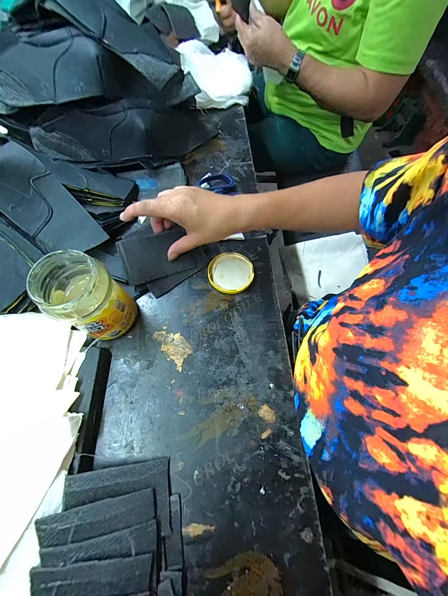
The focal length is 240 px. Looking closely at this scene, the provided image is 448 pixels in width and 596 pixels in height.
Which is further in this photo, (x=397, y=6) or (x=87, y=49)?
(x=397, y=6)

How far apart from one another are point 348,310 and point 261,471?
220 millimetres

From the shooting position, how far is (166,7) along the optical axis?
626 mm

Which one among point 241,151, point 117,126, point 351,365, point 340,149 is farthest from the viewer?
point 340,149

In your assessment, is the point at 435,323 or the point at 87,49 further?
the point at 87,49

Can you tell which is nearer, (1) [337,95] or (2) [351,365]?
(2) [351,365]

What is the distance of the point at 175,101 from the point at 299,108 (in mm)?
382

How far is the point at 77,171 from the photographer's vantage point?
1.296 feet

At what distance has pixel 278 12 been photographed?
67.2 centimetres

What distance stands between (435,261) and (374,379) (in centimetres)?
10.2

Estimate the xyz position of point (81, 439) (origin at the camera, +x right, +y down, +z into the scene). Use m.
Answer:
(-0.168, 0.168, 0.289)

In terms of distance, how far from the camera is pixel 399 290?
0.20m

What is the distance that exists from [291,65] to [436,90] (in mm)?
1496

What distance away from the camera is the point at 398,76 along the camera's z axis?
1.629 ft

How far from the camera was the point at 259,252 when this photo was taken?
0.42 metres

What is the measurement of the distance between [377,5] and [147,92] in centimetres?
45.3

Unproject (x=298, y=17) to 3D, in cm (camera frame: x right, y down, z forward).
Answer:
(17.2, -65.2, 56.7)

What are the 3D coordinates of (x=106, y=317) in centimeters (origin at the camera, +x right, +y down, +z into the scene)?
(-14.3, 2.4, 29.8)

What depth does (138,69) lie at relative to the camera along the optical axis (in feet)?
1.20

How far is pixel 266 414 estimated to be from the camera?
318 mm

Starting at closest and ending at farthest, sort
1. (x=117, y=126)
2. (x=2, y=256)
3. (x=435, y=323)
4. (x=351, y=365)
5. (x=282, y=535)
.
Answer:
(x=435, y=323), (x=351, y=365), (x=282, y=535), (x=2, y=256), (x=117, y=126)

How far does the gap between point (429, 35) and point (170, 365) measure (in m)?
0.74

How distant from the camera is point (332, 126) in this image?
670mm
